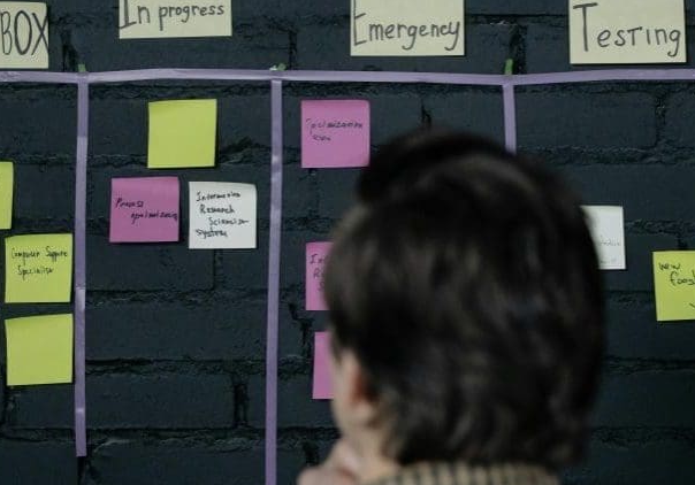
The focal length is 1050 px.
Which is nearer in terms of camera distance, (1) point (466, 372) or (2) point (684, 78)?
(1) point (466, 372)

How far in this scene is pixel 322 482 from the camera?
94 centimetres

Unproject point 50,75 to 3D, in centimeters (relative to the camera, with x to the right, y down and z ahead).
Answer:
(-45, -25, 165)

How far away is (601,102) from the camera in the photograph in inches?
62.2

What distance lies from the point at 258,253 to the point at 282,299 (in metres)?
0.08

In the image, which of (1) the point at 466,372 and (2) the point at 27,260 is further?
(2) the point at 27,260

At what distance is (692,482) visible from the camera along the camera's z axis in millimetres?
1546

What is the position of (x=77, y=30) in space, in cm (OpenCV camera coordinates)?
(-41, -32, 165)

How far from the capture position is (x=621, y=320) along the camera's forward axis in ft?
5.12

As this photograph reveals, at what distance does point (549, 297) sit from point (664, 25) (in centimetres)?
96

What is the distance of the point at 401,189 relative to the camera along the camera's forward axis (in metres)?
0.79

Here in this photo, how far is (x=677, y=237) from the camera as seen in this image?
1.56 m

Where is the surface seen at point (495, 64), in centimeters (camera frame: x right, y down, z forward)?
(22, -27, 159)

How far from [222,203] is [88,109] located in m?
0.25

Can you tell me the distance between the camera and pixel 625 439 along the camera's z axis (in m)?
1.56

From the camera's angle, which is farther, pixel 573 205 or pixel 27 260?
pixel 27 260

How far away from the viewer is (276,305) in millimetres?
1598

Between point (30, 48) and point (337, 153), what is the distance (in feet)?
1.63

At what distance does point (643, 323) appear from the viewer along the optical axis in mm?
1558

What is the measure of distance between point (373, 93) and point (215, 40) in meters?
0.25

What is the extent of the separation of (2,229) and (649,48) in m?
1.02
